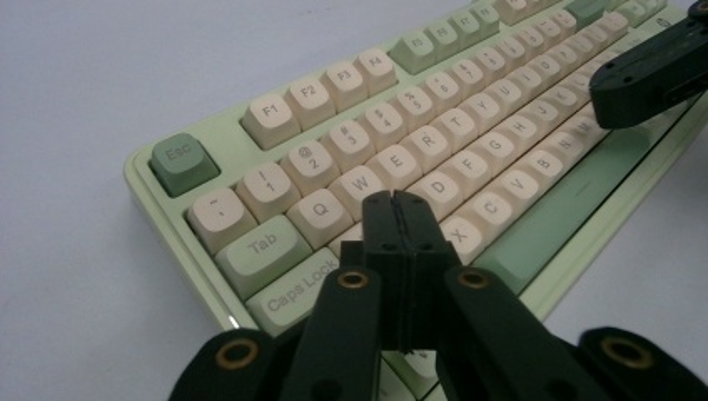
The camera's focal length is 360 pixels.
- Do you know how wide the green Esc key is (metres)? Format: JSON
- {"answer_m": 0.019}
- In terms of depth, which comes first from the camera: the green Esc key or the keyboard? Format: JSON
- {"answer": "green Esc key"}
